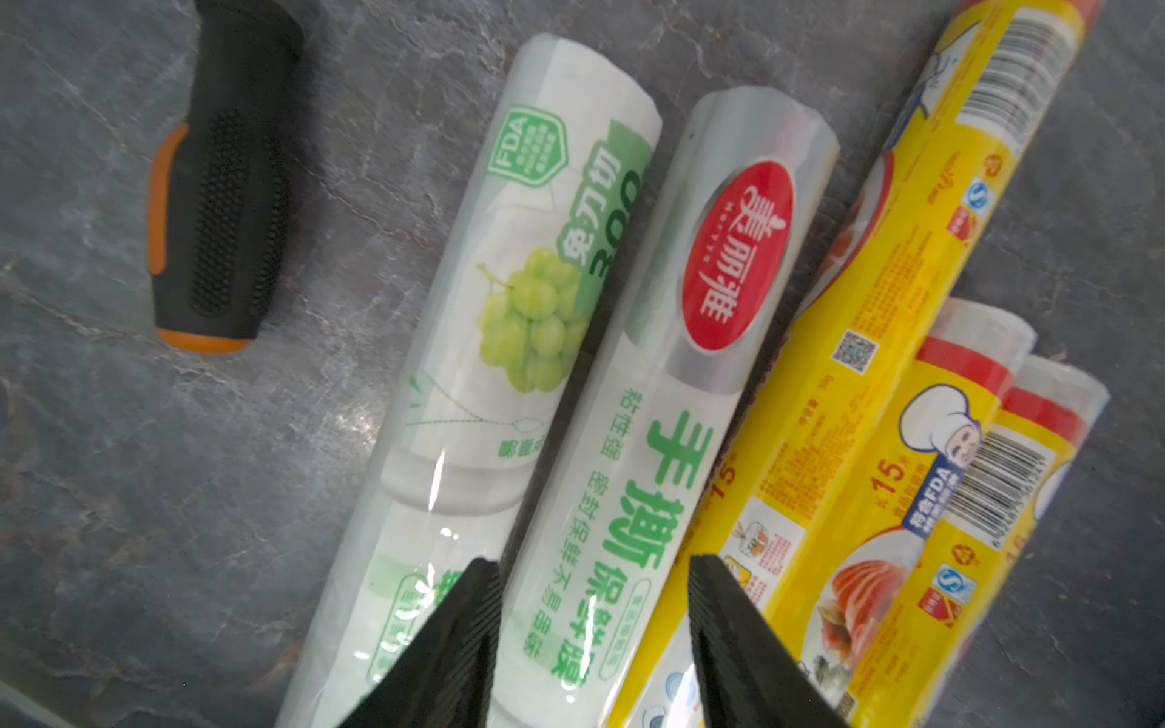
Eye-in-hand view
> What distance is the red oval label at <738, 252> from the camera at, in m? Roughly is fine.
0.12 m
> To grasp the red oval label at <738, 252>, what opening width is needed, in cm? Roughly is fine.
3 cm
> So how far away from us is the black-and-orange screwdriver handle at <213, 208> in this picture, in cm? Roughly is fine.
11 cm
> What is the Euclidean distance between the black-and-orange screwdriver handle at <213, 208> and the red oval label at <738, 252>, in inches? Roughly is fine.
6 in
